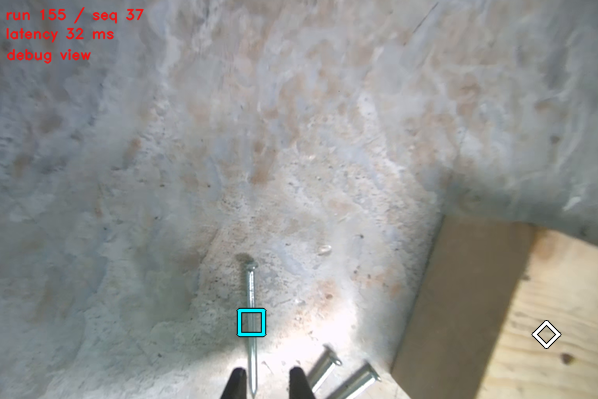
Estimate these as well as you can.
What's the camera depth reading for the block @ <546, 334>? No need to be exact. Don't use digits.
nine centimetres
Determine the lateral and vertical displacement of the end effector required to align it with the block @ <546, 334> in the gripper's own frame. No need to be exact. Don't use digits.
right ten centimetres / up two centimetres
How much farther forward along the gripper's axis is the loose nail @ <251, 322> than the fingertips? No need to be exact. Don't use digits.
two centimetres
